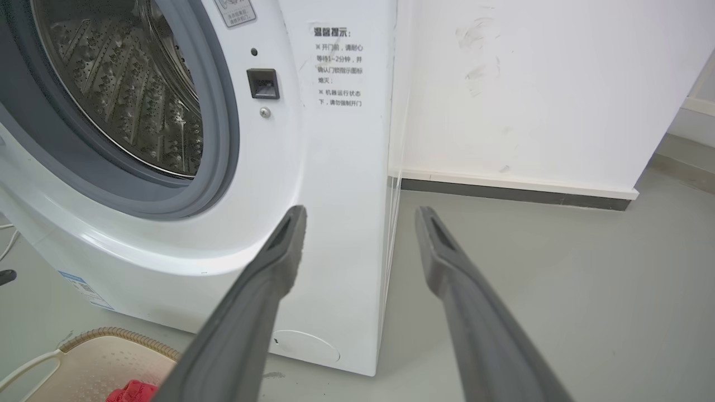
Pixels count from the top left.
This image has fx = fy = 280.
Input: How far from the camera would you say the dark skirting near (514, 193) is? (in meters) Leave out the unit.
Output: 0.856
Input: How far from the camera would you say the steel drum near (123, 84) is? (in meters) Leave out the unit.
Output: 0.499
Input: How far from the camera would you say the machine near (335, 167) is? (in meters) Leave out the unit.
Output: 0.219
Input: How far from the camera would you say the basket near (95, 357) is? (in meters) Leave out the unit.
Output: 0.396
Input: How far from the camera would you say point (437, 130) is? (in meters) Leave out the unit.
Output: 0.805
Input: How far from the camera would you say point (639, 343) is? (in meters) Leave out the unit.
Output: 0.493
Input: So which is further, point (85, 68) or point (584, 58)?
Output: point (584, 58)
